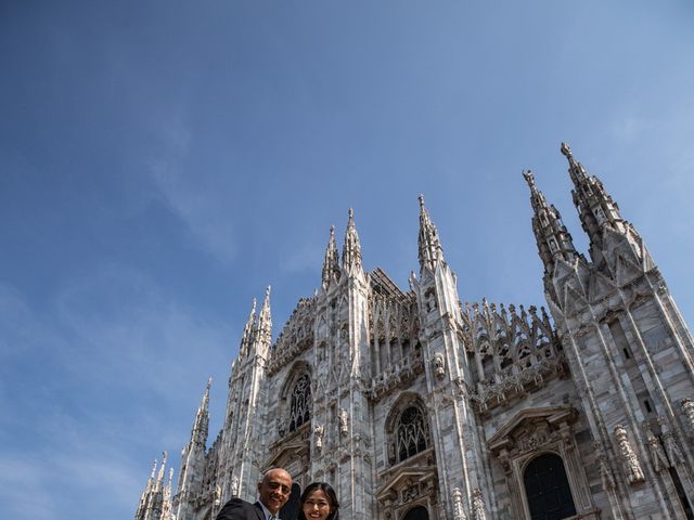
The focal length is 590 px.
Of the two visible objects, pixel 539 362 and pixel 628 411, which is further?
pixel 539 362

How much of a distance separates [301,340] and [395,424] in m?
8.29

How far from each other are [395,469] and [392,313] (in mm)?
7016

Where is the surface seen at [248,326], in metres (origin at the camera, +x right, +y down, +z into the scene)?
(-5.30, 3.60, 32.06)

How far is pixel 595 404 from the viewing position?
560 inches

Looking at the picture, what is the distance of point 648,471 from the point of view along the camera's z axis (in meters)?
12.5

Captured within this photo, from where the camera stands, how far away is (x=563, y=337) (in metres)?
15.9

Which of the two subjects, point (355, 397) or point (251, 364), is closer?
point (355, 397)

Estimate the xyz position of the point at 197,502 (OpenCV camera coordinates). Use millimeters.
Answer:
(-6721, 10925, 26766)

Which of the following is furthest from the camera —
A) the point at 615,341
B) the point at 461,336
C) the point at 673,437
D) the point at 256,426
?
the point at 256,426

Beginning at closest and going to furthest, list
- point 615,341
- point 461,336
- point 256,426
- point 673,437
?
1. point 673,437
2. point 615,341
3. point 461,336
4. point 256,426

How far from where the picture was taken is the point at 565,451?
1505 cm

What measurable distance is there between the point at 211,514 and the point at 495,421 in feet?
46.7

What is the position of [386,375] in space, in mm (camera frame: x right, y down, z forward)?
(1427, 4163, 21406)

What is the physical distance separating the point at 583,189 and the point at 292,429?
49.5 feet

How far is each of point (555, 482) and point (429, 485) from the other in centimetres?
383

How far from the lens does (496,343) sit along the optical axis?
18.9m

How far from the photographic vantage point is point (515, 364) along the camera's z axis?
17641mm

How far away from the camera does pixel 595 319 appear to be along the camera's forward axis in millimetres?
15547

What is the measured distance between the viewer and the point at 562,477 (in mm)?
14984

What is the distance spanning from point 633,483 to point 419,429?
791cm

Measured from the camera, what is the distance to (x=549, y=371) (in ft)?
54.4

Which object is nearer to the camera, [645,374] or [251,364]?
[645,374]
